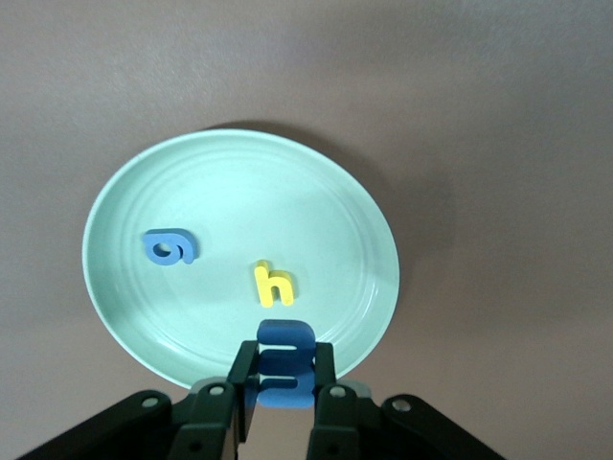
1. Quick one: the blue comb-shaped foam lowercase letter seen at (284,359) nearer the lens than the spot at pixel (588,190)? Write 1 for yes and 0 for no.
1
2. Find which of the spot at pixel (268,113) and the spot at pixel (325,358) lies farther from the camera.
Of the spot at pixel (268,113) and the spot at pixel (325,358), the one sitting further away is the spot at pixel (268,113).
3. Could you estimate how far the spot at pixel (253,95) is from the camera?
The spot at pixel (253,95) has a depth from the camera of 213 millimeters.
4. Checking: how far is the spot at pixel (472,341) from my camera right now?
Along the camera's viewing axis, the spot at pixel (472,341) is 289 millimeters out.
